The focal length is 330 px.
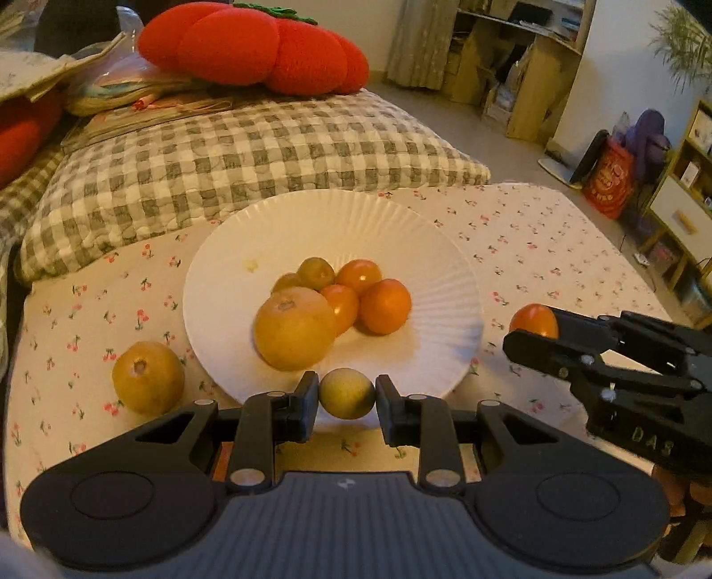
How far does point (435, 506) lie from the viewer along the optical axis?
5.2cm

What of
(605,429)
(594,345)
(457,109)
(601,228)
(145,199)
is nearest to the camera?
(605,429)

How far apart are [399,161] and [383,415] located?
0.337m

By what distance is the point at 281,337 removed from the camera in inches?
7.32

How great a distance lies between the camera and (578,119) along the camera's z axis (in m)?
1.312

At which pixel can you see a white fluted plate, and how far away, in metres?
(427, 250), 0.269 metres

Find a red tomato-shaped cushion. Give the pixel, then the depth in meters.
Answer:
(253, 47), 0.298 meters

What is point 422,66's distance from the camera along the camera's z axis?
70.09 inches

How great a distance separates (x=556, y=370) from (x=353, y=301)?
0.460 feet

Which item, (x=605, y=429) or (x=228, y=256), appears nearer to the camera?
(x=605, y=429)

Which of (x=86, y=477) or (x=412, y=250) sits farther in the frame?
(x=412, y=250)

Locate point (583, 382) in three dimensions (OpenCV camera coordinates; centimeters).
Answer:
(10.4, 3.4, 11.5)

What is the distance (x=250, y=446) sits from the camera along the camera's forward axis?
0.233ft

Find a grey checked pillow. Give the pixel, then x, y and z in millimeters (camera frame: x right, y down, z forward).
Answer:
[248,156], at (-100, -152, 308)

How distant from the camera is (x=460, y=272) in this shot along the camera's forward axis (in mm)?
248

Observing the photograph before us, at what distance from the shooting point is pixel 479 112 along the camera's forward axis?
1858 mm

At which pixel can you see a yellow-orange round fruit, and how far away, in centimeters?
(293, 330), 18.6 centimeters

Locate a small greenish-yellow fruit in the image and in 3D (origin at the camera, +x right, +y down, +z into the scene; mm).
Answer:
(346, 394), at (0, 36, 127)

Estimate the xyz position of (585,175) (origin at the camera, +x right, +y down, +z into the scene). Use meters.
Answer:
(1.190, -0.635, 1.229)

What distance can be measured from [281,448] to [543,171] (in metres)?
1.747

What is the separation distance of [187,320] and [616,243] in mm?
1541

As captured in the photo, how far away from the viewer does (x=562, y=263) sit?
13.74 inches
